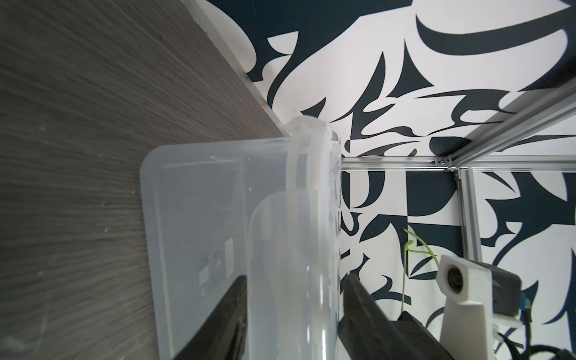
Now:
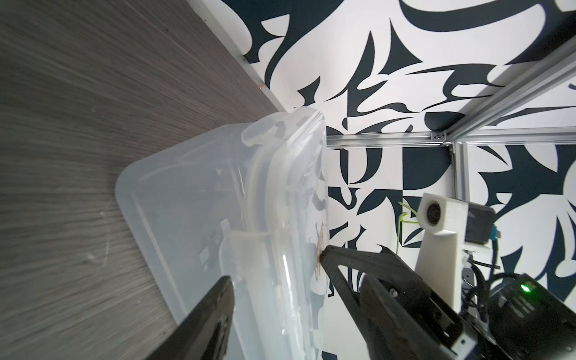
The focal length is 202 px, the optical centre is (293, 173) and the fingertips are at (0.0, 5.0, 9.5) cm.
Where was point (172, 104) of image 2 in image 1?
[160, 122]
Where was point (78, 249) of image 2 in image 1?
out of view
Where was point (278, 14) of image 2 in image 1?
[286, 31]
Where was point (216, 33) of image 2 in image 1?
[219, 48]
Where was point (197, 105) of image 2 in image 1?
[191, 124]
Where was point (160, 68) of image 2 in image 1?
[146, 80]
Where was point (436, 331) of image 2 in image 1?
out of view
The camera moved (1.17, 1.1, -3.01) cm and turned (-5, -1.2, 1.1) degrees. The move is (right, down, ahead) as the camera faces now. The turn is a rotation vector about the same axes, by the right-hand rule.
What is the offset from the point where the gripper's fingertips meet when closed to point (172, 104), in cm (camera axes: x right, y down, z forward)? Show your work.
Same point in image 1: (160, 122)
Lens distortion: small
Without the rotation = (160, 122) rotated by (5, 1.2, -1.1) degrees = (162, 106)
Parallax in x = 162 − 172 = -10 px
Pixels from centre = 162 − 293 = -131 px
Depth = (focal length × move right − pixels from centre × move ahead) / parallax = (202 × 1.17 − (-131) × (-3.01)) / (-10) = (236.34 − 394.31) / (-10) = -157.97 / (-10) = 15.8 cm
Right of the camera ≈ -9.5 cm
Down from the camera ≈ -5.1 cm
From the fingertips = (right, down, depth) − fingertips = (-9.5, -5.1, 15.8) − (0.0, 5.0, 9.5) = (-9.5, -10.1, 6.3) cm
Between the fingers? no
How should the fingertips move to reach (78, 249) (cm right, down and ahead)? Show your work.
Same point in image 1: out of view, so can't triangulate
Estimated depth ≈ 10.3 cm
Right of the camera ≈ -11.0 cm
Down from the camera ≈ 3.7 cm
From the fingertips = (right, down, depth) − fingertips = (-11.0, 3.7, 10.3) − (0.0, 5.0, 9.5) = (-11.0, -1.3, 0.8) cm
Between the fingers? no
